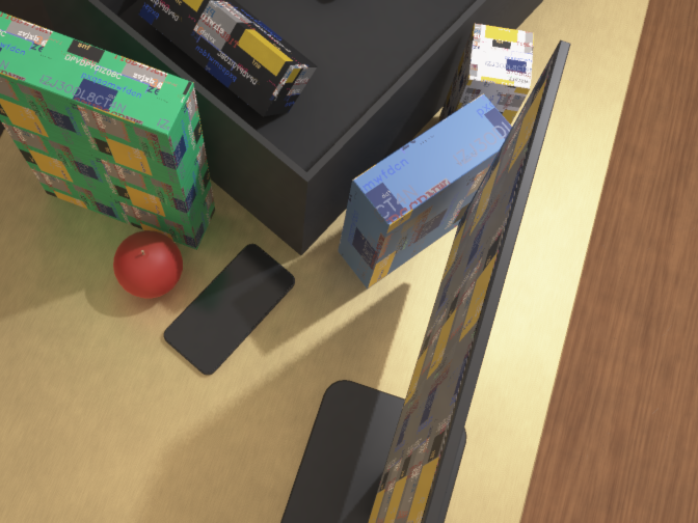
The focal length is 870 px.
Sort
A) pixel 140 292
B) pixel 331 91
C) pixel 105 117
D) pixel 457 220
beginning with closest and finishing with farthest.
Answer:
pixel 105 117 < pixel 140 292 < pixel 457 220 < pixel 331 91

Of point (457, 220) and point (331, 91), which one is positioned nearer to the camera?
point (457, 220)

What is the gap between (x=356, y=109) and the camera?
1111 millimetres

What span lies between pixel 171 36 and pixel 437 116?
0.347 meters

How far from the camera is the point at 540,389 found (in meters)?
1.016

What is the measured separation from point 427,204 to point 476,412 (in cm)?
27.5

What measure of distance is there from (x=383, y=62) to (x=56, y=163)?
44.2cm

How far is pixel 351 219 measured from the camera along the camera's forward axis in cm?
92.8

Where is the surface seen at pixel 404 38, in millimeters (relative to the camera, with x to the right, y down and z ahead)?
(74, -295, 1150)

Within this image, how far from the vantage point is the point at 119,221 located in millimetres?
1041

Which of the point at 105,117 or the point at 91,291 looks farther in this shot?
the point at 91,291

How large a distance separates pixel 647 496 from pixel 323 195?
1033mm

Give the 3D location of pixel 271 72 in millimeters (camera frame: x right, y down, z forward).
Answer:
(-91, -223, 1022)

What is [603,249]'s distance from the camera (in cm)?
176.6

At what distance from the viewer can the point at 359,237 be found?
94.0 centimetres

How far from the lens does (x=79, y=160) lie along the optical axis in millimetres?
892

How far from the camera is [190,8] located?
1.042 meters
